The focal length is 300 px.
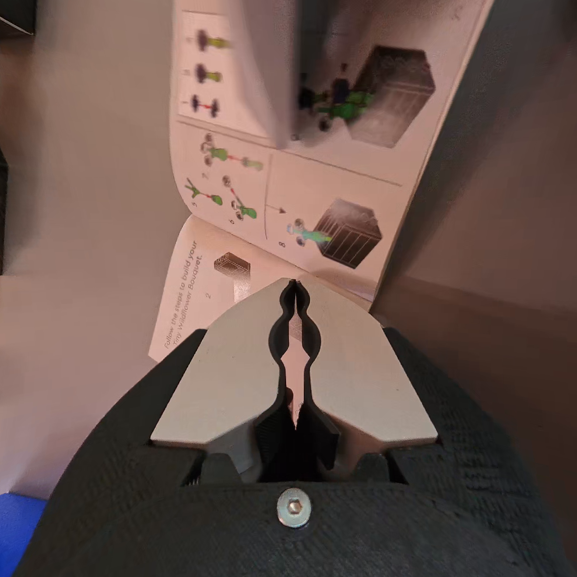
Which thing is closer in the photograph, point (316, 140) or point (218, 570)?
point (218, 570)

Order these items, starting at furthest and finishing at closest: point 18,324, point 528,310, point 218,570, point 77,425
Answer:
point 18,324 > point 77,425 > point 528,310 > point 218,570

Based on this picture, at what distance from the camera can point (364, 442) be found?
0.202 ft

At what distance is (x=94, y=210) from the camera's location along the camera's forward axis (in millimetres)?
236

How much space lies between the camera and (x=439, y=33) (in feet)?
0.27

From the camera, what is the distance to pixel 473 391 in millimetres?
114

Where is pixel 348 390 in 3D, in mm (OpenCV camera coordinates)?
(15, 26, 73)

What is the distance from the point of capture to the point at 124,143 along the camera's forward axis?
215 millimetres

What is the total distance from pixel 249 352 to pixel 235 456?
0.093 feet

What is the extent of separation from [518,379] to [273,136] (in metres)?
0.12

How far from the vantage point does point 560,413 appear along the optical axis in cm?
10.0

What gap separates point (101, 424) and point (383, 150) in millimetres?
113

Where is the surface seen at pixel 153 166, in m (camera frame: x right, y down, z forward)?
(-0.088, -0.078, 0.201)

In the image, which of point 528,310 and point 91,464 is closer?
point 91,464

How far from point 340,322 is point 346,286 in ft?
0.14

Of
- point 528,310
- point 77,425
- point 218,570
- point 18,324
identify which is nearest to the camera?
point 218,570

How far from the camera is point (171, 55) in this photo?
0.19 m

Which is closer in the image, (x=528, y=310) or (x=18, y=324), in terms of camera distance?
(x=528, y=310)

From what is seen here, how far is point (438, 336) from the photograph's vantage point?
120mm

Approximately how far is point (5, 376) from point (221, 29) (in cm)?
40.8

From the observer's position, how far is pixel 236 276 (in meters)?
0.17

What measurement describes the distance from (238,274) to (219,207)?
0.04m

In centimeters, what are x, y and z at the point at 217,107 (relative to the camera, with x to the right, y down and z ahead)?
(-3.1, -7.8, 13.4)
